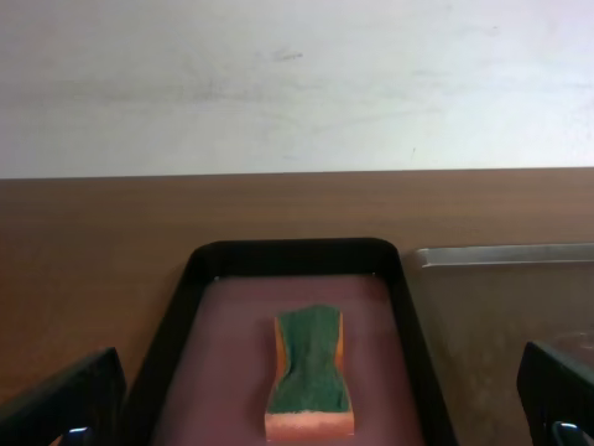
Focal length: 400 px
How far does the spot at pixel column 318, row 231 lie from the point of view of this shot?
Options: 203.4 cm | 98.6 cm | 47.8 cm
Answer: 47.8 cm
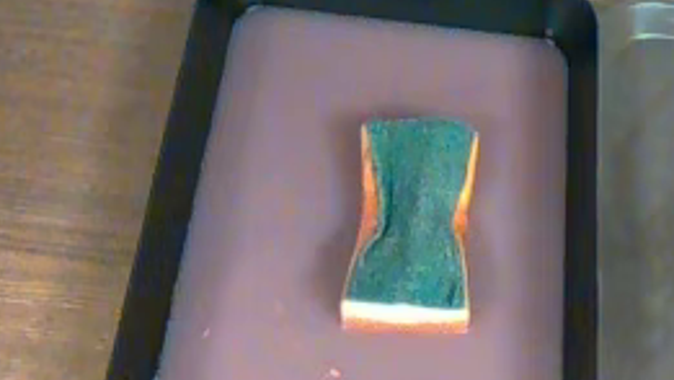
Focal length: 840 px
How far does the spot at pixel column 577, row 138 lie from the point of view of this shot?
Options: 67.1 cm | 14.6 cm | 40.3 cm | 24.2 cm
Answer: 40.3 cm
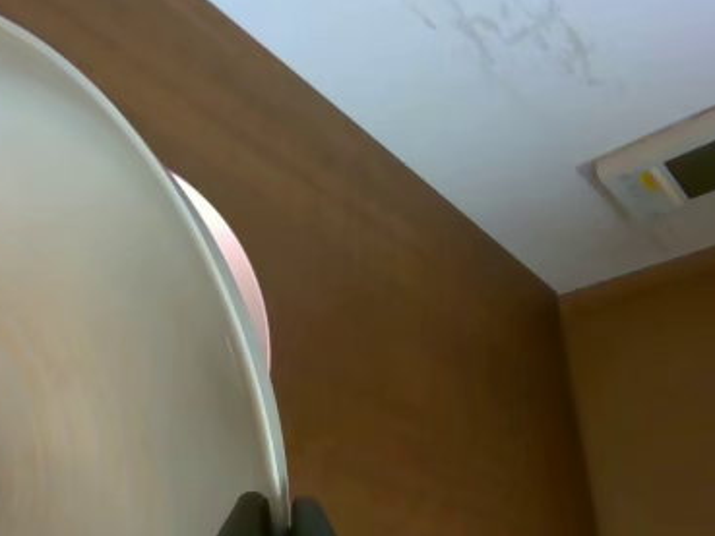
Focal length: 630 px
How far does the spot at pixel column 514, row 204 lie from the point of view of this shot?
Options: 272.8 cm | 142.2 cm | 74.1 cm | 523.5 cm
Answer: 74.1 cm
